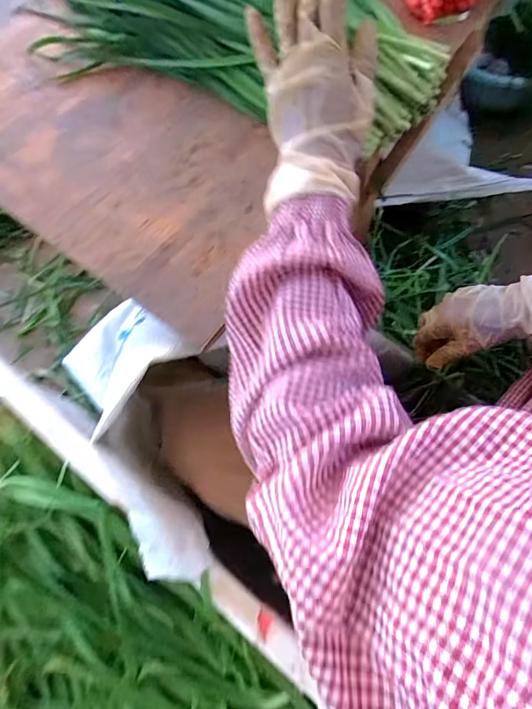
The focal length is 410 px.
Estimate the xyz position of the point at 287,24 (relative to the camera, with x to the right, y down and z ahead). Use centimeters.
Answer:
(1.7, -23.7, 27.3)

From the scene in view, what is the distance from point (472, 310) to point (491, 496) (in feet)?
0.95

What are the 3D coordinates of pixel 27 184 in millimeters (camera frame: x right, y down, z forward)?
(-220, -163, 400)

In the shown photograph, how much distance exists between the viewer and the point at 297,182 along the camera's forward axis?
0.929 ft

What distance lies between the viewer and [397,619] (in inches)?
5.76

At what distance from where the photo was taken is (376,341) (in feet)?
1.74

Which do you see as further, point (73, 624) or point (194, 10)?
point (73, 624)

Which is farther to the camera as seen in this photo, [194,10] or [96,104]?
[96,104]

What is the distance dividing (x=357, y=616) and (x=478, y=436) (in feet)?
0.29

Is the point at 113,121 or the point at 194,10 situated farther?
the point at 113,121

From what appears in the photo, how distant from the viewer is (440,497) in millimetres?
160

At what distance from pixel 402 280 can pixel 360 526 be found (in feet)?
1.78

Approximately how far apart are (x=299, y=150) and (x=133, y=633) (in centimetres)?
45.9

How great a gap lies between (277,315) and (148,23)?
14.64 inches

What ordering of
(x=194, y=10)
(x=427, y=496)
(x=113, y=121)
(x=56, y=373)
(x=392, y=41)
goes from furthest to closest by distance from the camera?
(x=56, y=373) → (x=113, y=121) → (x=194, y=10) → (x=392, y=41) → (x=427, y=496)

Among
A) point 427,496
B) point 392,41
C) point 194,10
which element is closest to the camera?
point 427,496

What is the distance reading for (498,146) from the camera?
0.90 metres

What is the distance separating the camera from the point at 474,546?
13.6cm

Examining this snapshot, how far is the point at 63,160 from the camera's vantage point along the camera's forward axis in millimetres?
409

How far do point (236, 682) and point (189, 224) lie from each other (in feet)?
1.40

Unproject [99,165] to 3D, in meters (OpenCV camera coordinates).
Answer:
(-0.159, -0.188, 0.407)

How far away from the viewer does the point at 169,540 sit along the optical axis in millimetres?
366

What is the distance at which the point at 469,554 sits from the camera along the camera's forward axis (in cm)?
13.6
